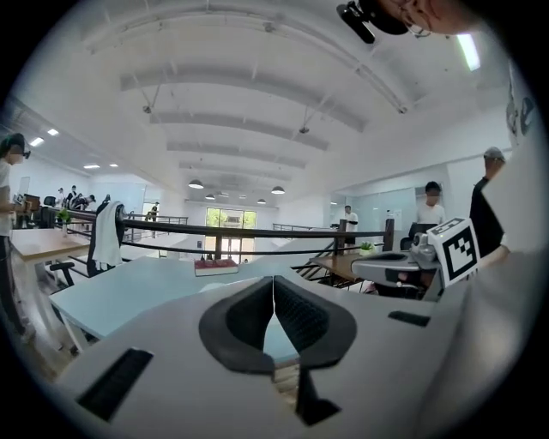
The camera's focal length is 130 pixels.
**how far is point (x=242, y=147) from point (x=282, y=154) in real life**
1592 millimetres.

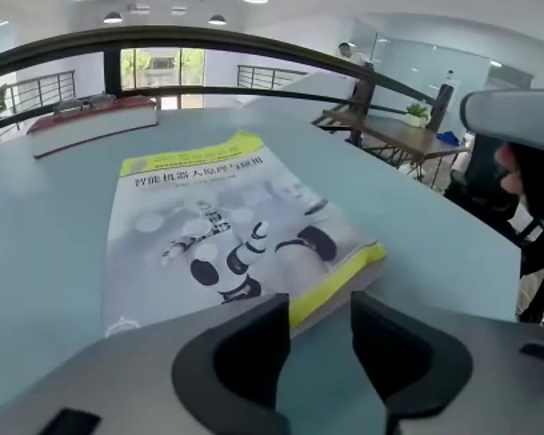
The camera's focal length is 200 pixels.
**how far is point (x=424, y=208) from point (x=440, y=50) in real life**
5425 millimetres.

